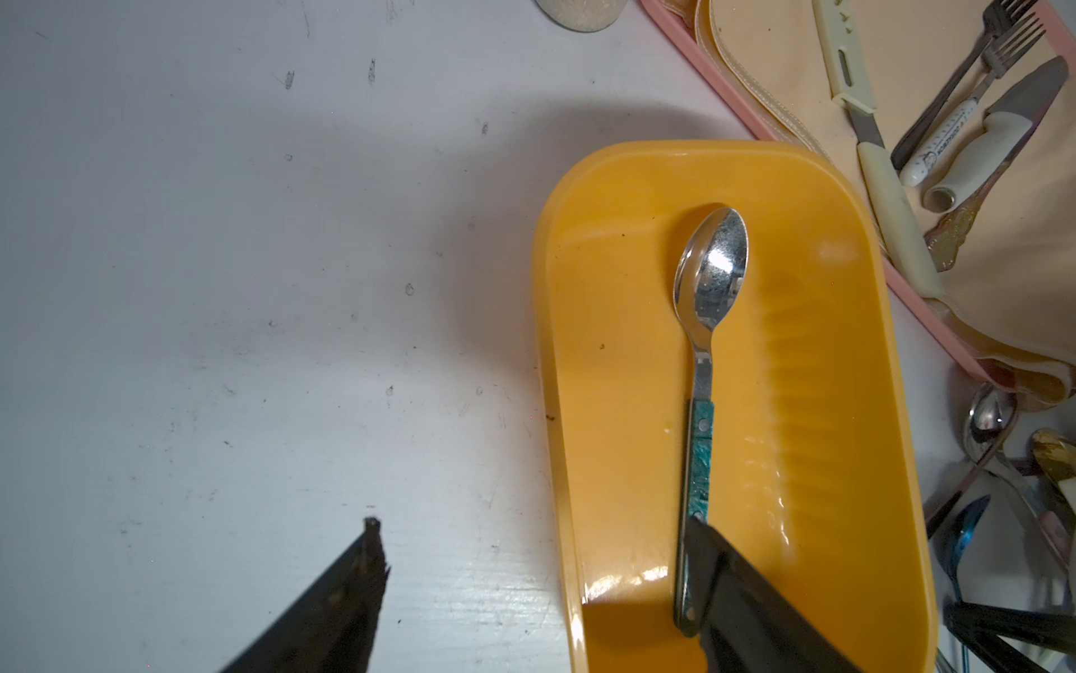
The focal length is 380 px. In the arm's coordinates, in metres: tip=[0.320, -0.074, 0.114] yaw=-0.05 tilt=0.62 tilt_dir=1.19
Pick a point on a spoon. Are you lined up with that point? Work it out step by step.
Spoon: pixel (708, 284)
Spot straight below the gripper: (488, 454)
Offset right in the picture ~ 0.115 m
Offset up in the picture ~ 0.085 m
Picture right, in the arm's axes = (cos(yaw), sin(yaw)) = (cos(-0.05), sin(-0.05)) = (0.999, -0.050)
Picture up, in the arm's axes = (-sin(yaw), cos(yaw)) = (0.050, 0.999)
Move = offset right * picture right + offset up * picture up = 0.115 * (0.999, -0.050) + 0.085 * (0.050, 0.999) = (0.119, 0.079) m
Goal = tip + move = (0.320, -0.074) + (0.119, 0.079) = (0.439, 0.005) m
Length of the move = sqrt(0.119**2 + 0.079**2) = 0.143 m
Lined up (within 0.02 m)? 0.143 >= 0.02, so no
